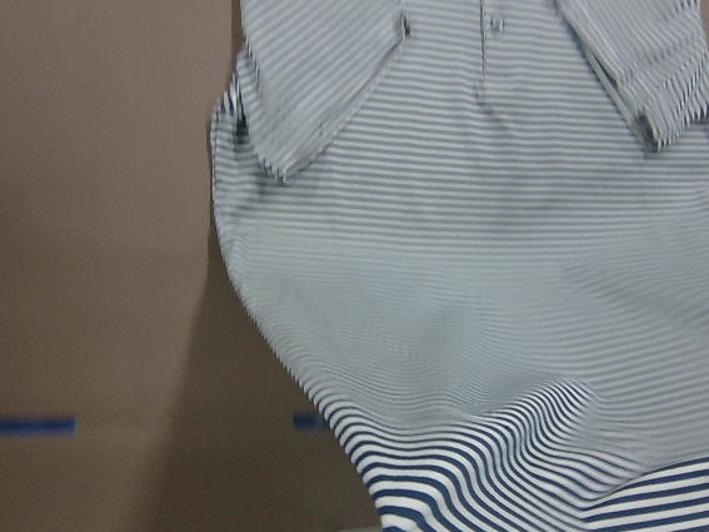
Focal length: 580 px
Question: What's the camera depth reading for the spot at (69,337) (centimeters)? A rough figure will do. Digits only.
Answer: 41

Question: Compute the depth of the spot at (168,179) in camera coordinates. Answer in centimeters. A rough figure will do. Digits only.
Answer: 43

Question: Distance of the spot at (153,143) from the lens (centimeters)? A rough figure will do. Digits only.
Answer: 43

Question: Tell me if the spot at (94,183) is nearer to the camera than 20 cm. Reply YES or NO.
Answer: NO.

